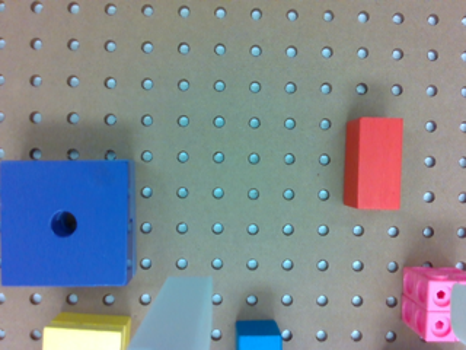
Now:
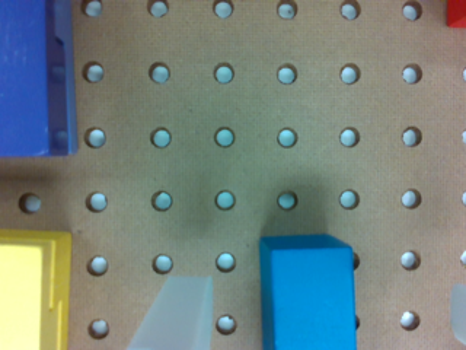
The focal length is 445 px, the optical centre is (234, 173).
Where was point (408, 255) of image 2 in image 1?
[321, 332]
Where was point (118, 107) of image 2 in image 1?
[159, 247]
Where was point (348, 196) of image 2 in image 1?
[287, 297]
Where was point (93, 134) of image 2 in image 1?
[144, 261]
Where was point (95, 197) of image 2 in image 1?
[144, 296]
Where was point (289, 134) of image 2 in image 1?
[253, 262]
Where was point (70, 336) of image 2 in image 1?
out of view
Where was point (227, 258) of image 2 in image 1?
[217, 332]
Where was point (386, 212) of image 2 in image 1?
[308, 307]
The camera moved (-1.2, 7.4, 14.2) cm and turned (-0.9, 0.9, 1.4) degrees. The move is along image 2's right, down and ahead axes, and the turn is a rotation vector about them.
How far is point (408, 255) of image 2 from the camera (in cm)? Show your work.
Match in image 1: (321, 332)
Lens distortion: small
Without the rotation = (321, 332) rotated by (0.9, -0.9, -1.4) degrees = (317, 322)
Shift in x = 317 - 408 = -91 px
Pixels from centre = 317 - 234 = 83 px
Depth = (focal length · move right - pixels from centre · move ahead) / shift = (445 · (-1.2) - 83 · 14.2) / (-91) = (-534 - 1178.6) / (-91) = -1712.6 / (-91) = 18.8 cm
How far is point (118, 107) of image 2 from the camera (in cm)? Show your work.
Match in image 1: (159, 247)
Lens distortion: small
Without the rotation = (159, 247) rotated by (0.9, -0.9, -1.4) degrees = (154, 242)
Shift in y = 242 - 107 = 135 px
Pixels from centre = 242 - 173 = 69 px
Depth = (focal length · move down - pixels from centre · move ahead) / shift = (445 · 7.4 - 69 · 14.2) / 135 = (3293 - 979.8) / 135 = 2313.2 / 135 = 17.1 cm
